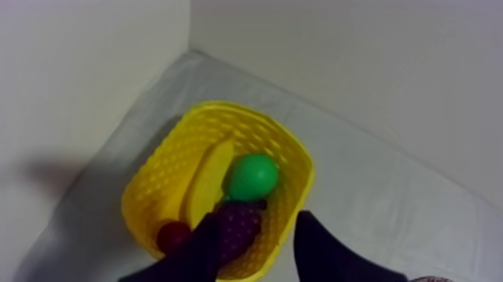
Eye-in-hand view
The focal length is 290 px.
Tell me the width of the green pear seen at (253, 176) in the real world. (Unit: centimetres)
6.7cm
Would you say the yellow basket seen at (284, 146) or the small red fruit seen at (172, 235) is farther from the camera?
the yellow basket
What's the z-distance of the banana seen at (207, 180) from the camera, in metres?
0.418m
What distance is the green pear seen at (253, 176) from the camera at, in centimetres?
40.1cm
